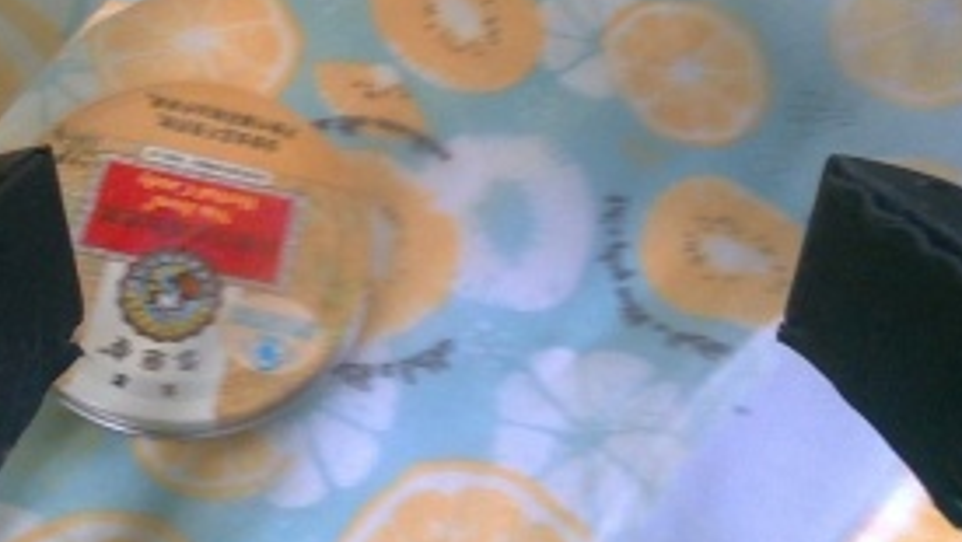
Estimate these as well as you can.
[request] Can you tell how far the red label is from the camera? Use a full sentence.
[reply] The red label is at a depth of 142 mm.
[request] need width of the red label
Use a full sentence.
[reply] Edge to edge, the red label spans 14 mm.
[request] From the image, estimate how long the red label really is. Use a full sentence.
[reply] The physical length of the red label comes to roughly 36 mm.
